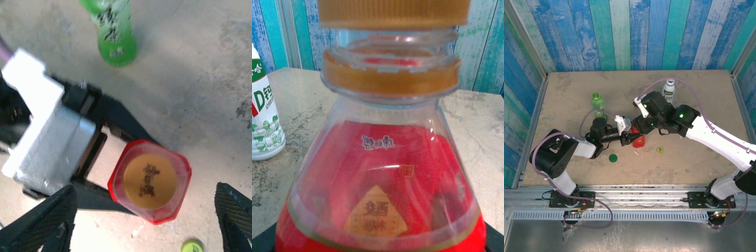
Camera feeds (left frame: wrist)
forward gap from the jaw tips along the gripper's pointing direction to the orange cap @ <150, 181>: 12 mm.
